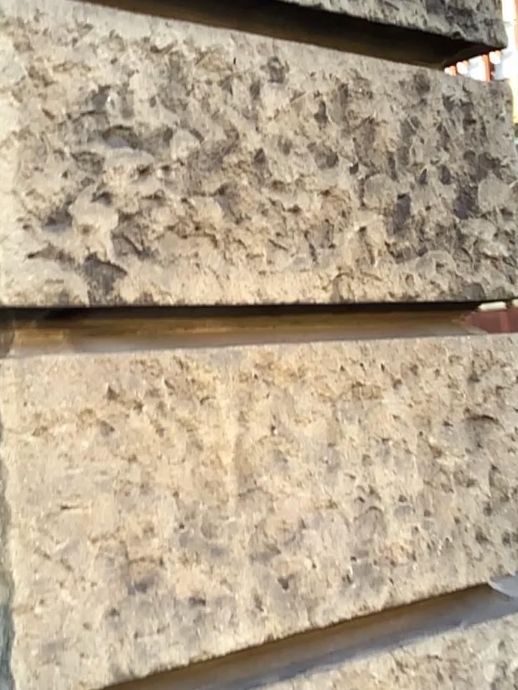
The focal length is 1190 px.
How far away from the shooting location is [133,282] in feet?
5.62

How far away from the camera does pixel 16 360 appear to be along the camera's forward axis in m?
1.64

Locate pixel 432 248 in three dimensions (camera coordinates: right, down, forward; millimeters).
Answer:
(313, -175, 2136)

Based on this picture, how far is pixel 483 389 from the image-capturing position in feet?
7.21

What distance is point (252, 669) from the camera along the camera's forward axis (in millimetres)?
1863

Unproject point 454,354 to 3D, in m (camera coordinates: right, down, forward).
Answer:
(0.35, 0.02, 2.15)

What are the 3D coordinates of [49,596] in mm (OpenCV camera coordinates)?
(-273, 328, 1596)

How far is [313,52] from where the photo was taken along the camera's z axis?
6.53 ft

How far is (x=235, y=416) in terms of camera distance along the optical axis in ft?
5.97

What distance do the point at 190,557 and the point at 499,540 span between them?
2.44 feet

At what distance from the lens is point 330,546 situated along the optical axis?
1925mm

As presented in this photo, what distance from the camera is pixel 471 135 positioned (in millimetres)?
2236

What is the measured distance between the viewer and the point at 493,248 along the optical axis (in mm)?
2238

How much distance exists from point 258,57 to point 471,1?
58 centimetres
